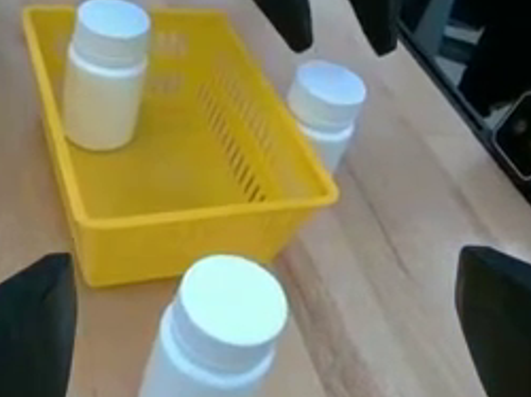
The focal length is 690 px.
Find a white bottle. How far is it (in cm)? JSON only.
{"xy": [224, 321], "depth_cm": 21.6}
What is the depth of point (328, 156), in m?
0.341
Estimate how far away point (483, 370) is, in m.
0.098
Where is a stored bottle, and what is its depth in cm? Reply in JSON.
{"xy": [111, 39], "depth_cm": 32.5}
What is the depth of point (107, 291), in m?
0.302
